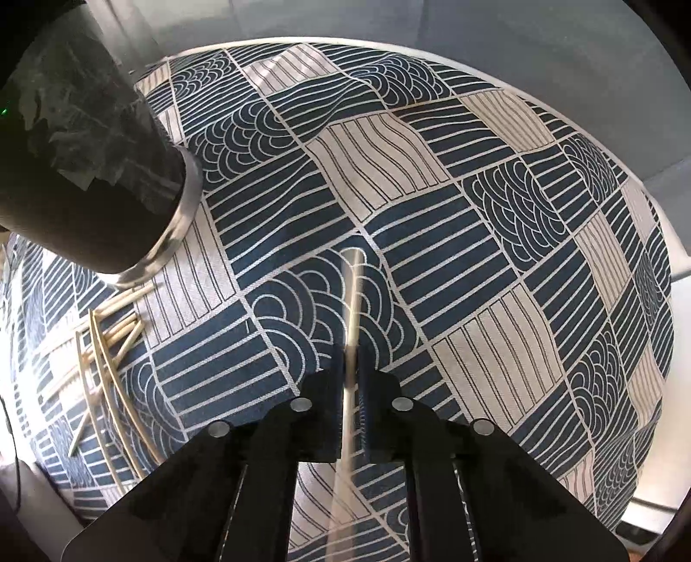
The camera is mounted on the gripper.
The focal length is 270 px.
Query: Which is further into the scene, the single wooden chopstick at (x=355, y=303) or the point at (x=475, y=142)? Use a full sentence.
Result: Between the single wooden chopstick at (x=355, y=303) and the point at (x=475, y=142), the one lying at greater depth is the point at (x=475, y=142).
Query: Can you tell how far the point at (x=207, y=163) is from the camera? Use a full sentence.
Result: The point at (x=207, y=163) has a depth from the camera of 6.2 inches.
Query: Pick the nearer of the point at (x=383, y=479) and the point at (x=509, y=295). Use a full sentence.
Result: Between the point at (x=383, y=479) and the point at (x=509, y=295), the lens is nearest to the point at (x=383, y=479).
